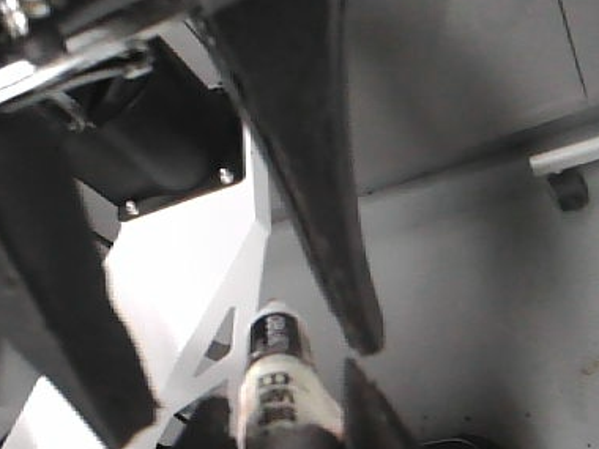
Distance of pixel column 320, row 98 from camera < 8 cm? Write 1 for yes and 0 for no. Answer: 0
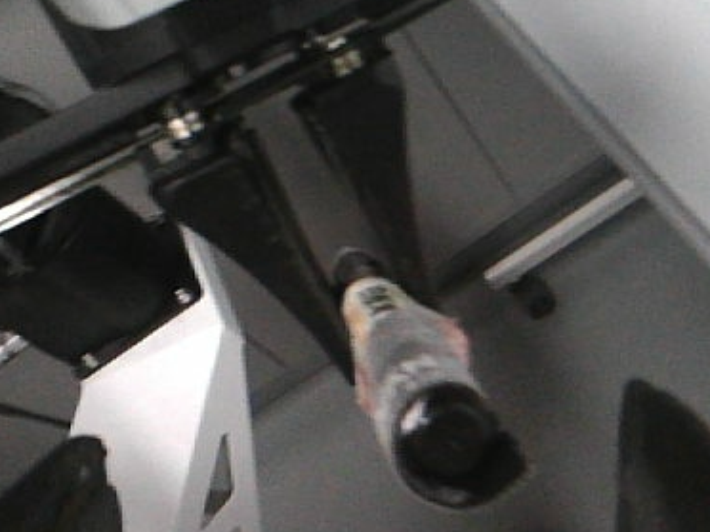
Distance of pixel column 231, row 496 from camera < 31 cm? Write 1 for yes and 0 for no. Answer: 0
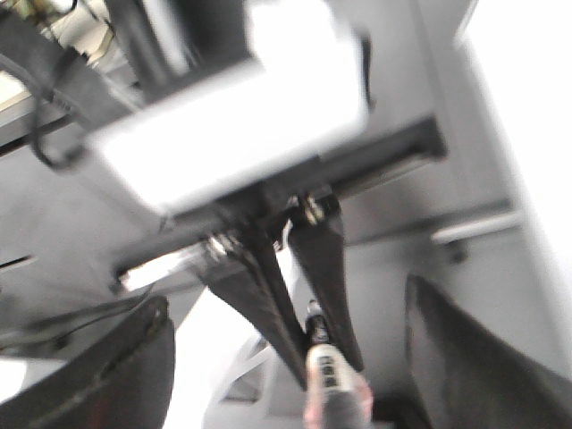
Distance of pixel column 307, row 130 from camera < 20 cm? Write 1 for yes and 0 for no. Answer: 1
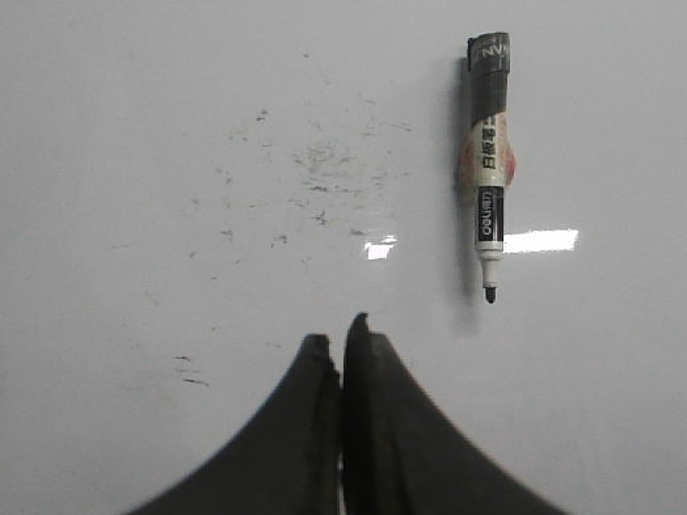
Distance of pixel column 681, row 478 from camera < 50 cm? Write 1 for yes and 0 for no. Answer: 1
